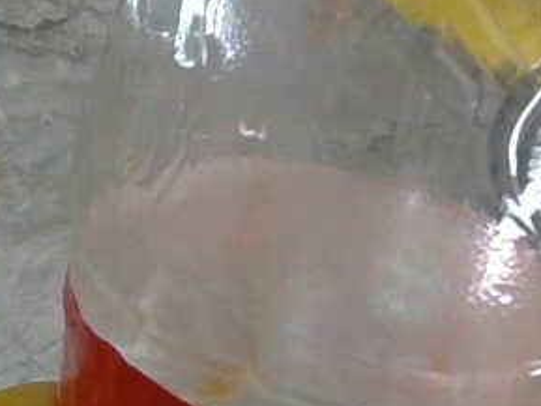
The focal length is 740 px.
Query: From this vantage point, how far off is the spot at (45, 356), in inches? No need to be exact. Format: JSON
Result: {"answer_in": 12}
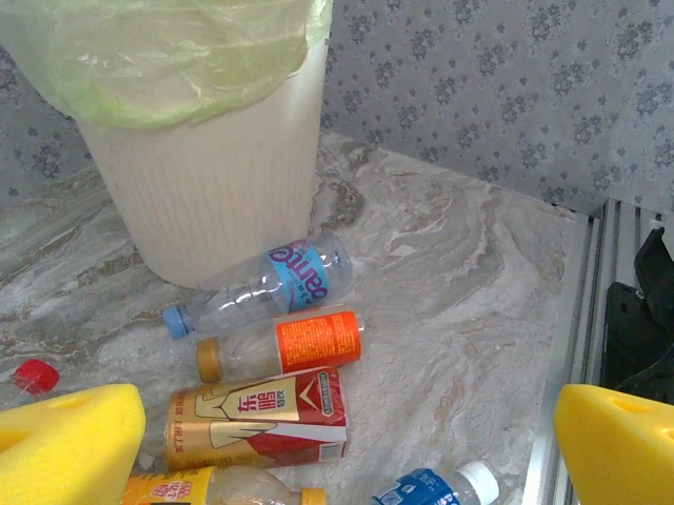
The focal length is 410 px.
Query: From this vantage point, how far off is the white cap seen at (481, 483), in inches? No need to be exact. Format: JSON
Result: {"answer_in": 12}
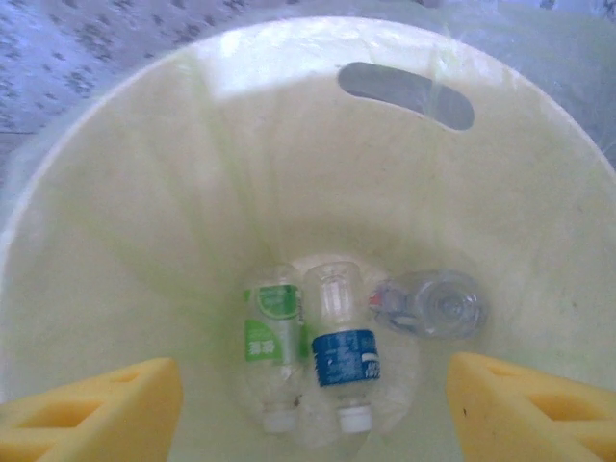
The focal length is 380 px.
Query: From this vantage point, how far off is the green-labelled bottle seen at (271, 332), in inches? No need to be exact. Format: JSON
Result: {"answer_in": 15}
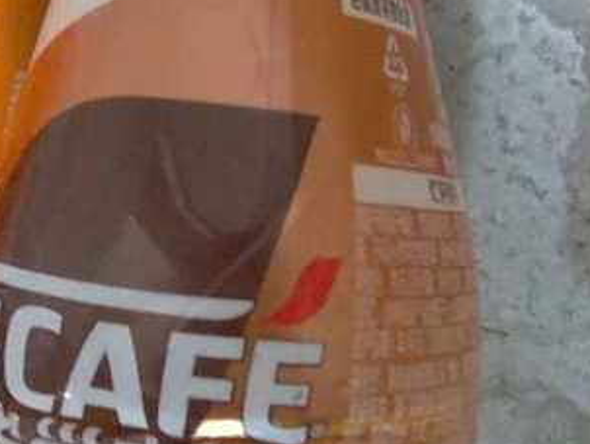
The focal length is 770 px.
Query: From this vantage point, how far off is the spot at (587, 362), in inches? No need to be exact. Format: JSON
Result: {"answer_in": 4}
